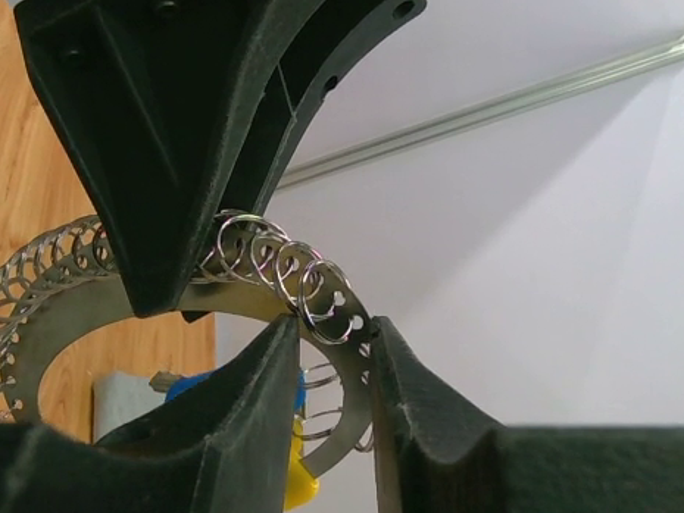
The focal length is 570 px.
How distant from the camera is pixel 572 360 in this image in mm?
800

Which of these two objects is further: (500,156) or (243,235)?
(500,156)

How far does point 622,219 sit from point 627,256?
0.07m

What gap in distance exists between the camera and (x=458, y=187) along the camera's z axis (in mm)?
1015

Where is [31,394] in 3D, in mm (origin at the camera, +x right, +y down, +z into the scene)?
(-102, 46, 190)

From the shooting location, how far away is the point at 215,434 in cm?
7.4

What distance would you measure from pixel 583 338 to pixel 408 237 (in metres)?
0.33

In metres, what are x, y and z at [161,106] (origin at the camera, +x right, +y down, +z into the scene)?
(-0.047, -0.039, 0.151)

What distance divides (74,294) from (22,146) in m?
0.59

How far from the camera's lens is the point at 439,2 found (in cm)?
86.7

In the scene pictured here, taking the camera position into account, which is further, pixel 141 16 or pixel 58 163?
pixel 58 163

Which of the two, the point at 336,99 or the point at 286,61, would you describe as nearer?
the point at 286,61

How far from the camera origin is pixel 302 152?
110.0 cm

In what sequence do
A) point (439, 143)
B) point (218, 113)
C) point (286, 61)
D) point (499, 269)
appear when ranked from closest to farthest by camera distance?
point (218, 113) < point (286, 61) < point (499, 269) < point (439, 143)

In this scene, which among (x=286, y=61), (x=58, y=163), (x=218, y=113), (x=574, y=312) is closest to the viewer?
(x=218, y=113)

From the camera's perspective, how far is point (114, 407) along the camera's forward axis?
2.141 feet

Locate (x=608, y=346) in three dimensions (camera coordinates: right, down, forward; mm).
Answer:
(376, 127, 794)

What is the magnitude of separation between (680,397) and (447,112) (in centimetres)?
61.2

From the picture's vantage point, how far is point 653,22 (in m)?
0.93

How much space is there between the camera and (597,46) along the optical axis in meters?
0.97

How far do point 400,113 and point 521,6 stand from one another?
0.892 feet

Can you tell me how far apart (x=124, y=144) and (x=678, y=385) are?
2.612 feet

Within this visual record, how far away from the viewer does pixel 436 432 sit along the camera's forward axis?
75mm
